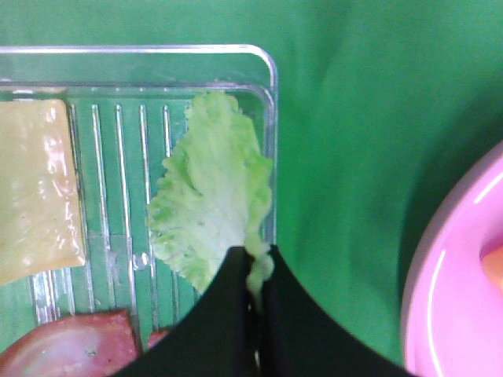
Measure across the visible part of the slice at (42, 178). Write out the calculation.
True size ~ 8.1 cm
Opposite edges: (42, 100), (42, 270)
Apparent size = 270 - 100 = 170 px
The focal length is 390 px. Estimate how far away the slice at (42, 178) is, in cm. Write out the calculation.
Distance from the camera = focal length * true size / apparent size = 390 * 8.1 / 170 = 18.6 cm
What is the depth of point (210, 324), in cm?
7.6
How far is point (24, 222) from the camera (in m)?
0.179
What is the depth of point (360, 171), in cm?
17.7
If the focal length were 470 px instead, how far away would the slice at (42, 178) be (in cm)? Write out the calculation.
Distance from the camera = focal length * true size / apparent size = 470 * 8.1 / 170 = 22.4 cm
